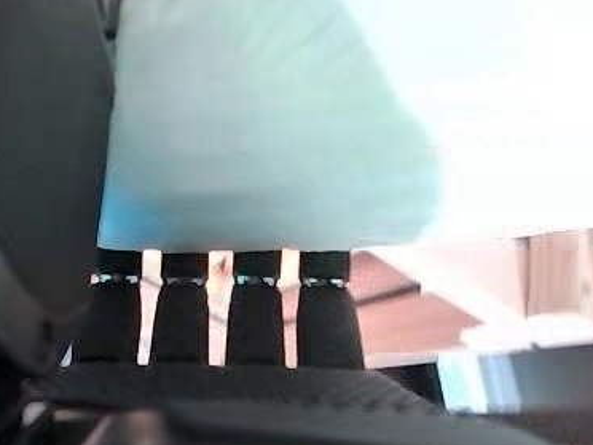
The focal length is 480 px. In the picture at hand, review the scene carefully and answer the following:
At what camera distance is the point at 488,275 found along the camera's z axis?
0.34m

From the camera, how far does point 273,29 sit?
82 mm

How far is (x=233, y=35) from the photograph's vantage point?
8.3 centimetres

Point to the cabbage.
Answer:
(375,51)

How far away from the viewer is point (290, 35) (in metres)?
0.08

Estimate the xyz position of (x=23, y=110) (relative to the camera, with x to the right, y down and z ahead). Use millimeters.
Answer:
(-34, -14, 55)

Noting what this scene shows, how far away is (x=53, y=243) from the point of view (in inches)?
2.22

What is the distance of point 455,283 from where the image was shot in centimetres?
32.4

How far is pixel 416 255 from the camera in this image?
313 millimetres

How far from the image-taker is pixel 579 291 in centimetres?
31.9

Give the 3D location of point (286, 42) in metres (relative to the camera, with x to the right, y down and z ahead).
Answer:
(-0.002, -0.030, 0.082)
